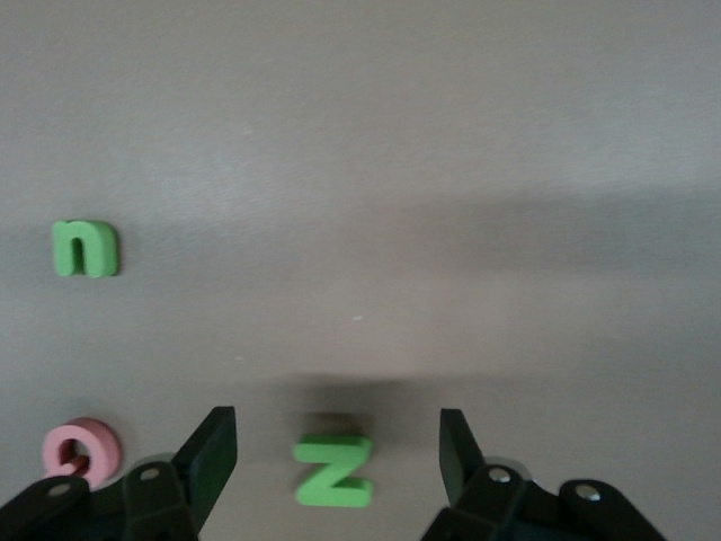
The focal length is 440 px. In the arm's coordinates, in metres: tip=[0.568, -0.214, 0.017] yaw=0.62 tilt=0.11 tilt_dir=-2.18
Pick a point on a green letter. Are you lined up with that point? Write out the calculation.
Green letter: pixel (83, 245)
Going straight down, the gripper lands at: (346, 411)
Gap right in the picture ≈ -0.110 m
Gap up in the picture ≈ 0.073 m
Picture right, in the arm's axes = (cos(yaw), sin(yaw)) = (cos(0.62), sin(0.62)) = (0.814, 0.581)
Picture up, in the arm's axes = (-sin(yaw), cos(yaw)) = (-0.581, 0.814)
Move = gap right × picture right + gap up × picture up = -0.110 × (0.814, 0.581) + 0.073 × (-0.581, 0.814) = (-0.132, -0.004) m
New position = tip + move = (0.568, -0.214) + (-0.132, -0.004) = (0.436, -0.218) m
Length of the move = √((-0.132)² + (-0.004)²) = 0.132 m
Lined up (within 0.02 m)? 0.132 ≥ 0.02, so no
